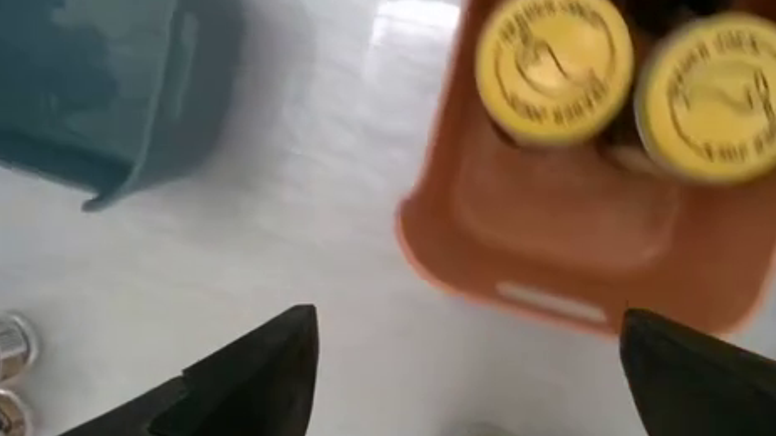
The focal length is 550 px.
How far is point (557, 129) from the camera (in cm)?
17.3
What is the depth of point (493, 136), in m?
0.286
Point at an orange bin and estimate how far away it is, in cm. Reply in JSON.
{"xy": [569, 240], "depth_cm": 28.8}
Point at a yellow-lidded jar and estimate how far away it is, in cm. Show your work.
Location: (553, 71)
Endpoints: (476, 62), (632, 62)
Size in pixels = 632 − 476 = 156 px
Actual size ≈ 4.8 cm
Distance = focal length × actual size / size in pixels = 550 × 4.8 / 156 = 16.9 cm
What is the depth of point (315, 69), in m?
0.297
